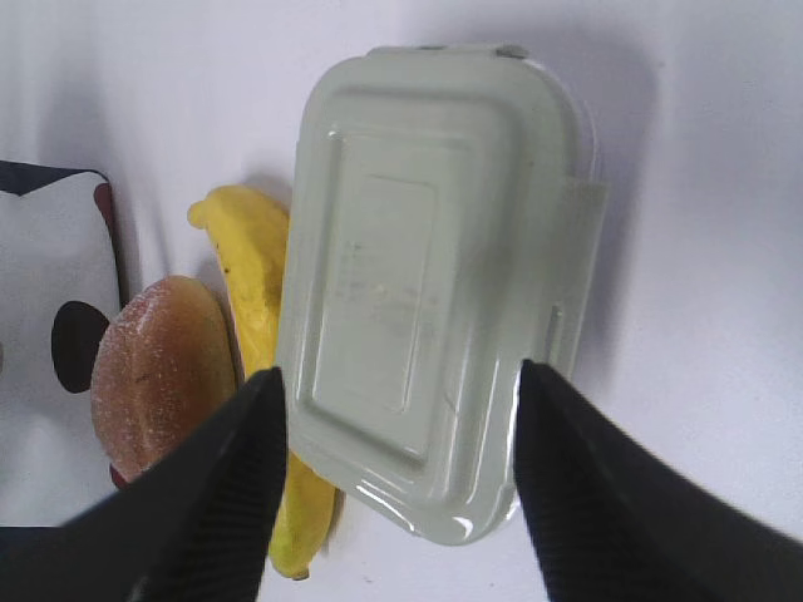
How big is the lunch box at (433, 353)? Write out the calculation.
Physical span ≈ 14.4 cm
Opposite edges: (416, 534), (464, 46)
Span in the image = √((464 − 416)² + (534 − 46)²) = 490 px
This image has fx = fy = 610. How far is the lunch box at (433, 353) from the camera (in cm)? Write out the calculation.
Depth = focal length × physical span / span in the image = 610 × 14.4 / 490 = 17.9 cm
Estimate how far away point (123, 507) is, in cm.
7.3
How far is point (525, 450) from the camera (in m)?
0.110
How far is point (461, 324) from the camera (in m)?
0.170
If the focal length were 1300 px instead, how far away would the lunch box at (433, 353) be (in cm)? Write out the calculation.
Depth = focal length × physical span / span in the image = 1300 × 14.4 / 490 = 38.2 cm
